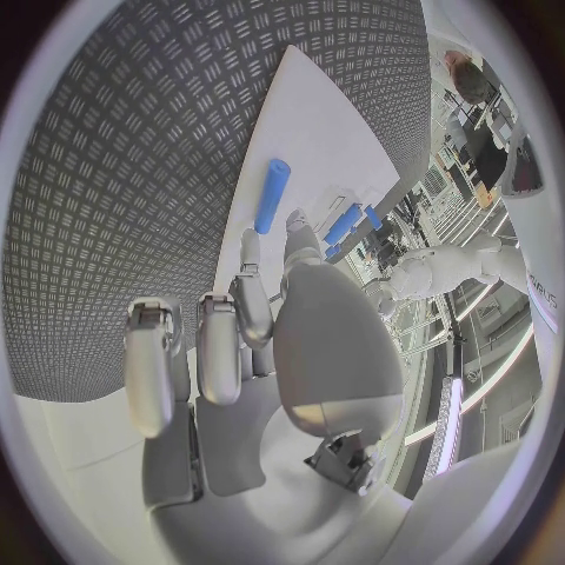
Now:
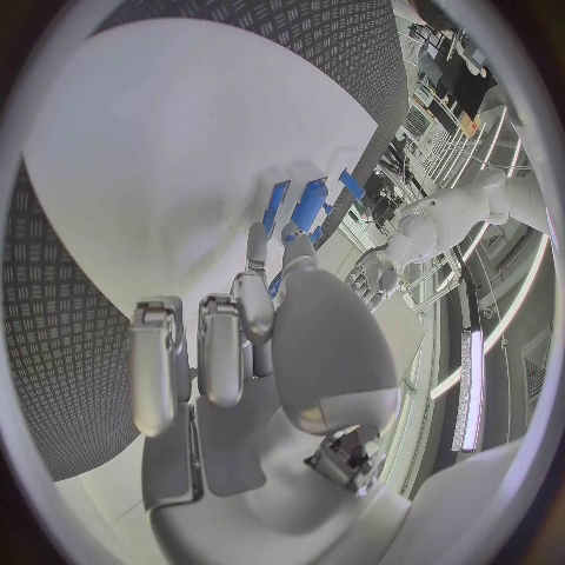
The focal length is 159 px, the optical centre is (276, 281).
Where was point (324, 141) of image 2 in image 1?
[364, 179]
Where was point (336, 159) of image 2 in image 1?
[366, 194]
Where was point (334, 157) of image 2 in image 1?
[366, 192]
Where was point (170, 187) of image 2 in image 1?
[298, 166]
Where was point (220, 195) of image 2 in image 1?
[311, 187]
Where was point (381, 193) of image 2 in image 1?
[389, 238]
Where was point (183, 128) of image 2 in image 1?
[319, 142]
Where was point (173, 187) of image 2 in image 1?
[300, 168]
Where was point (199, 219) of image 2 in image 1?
[296, 194]
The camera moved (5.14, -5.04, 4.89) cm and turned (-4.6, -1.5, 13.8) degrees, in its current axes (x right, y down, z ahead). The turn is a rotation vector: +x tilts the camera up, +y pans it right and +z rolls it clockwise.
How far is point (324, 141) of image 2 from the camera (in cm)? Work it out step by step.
Match in image 1: (364, 179)
Lens distortion: too large to triangulate
Depth by eye ≈ 12.7 cm
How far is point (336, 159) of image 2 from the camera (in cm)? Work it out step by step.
Match in image 1: (366, 194)
Lens distortion: too large to triangulate
Depth by eye ≈ 17.0 cm
